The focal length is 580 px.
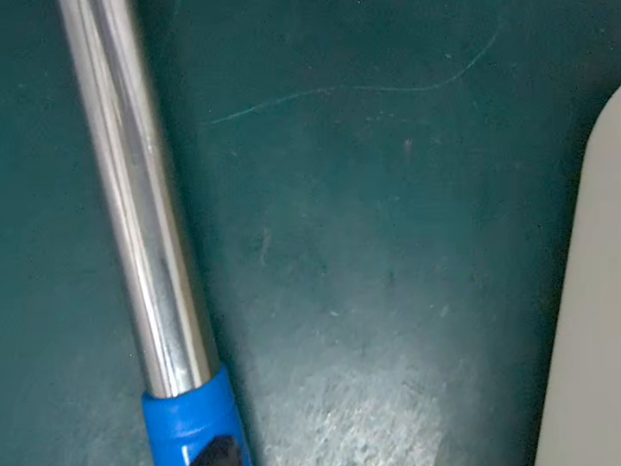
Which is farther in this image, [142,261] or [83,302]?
[83,302]

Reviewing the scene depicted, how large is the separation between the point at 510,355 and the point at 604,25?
0.396ft

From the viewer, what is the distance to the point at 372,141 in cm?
20.1

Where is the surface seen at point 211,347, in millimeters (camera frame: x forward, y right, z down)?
(196, -28, 32)

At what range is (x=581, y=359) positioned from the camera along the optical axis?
0.579 feet

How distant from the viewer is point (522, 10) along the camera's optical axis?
7.59 inches

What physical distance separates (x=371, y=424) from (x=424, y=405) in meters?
0.019

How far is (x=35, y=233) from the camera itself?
0.680 feet

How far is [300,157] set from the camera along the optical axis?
202 mm

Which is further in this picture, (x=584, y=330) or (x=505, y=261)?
(x=505, y=261)

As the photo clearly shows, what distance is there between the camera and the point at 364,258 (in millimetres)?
207

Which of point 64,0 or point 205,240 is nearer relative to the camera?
point 64,0

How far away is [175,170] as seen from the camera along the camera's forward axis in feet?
0.668

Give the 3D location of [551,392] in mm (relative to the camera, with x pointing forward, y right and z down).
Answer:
(197, 85, 52)

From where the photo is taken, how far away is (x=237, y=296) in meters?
0.209

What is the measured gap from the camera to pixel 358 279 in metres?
0.208

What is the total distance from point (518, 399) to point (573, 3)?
5.49 inches

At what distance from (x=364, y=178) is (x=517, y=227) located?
59 millimetres

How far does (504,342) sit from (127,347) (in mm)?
129

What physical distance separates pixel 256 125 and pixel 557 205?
112 millimetres

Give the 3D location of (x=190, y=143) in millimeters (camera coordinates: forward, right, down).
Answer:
(202, -37, -29)
